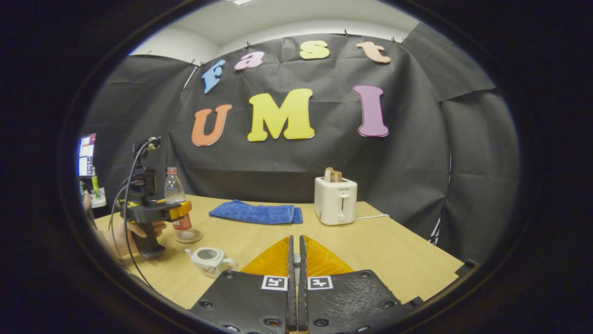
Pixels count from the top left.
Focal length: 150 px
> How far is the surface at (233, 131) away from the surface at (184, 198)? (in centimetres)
58.3
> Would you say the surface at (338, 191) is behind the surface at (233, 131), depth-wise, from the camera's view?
No
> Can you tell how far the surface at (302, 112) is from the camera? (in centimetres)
69.8
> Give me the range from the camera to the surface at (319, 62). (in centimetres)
69.9
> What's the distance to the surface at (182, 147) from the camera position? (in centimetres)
81.3
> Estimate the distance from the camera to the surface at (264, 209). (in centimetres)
58.3
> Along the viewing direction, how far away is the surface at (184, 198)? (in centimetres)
30.0
